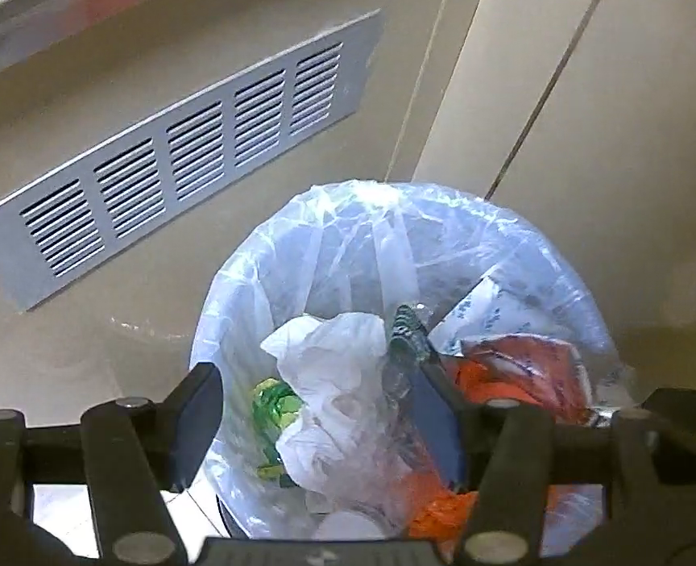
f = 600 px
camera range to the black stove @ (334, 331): Can't see any black stove
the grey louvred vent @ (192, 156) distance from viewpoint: 284 mm
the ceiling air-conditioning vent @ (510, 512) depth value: Not visible
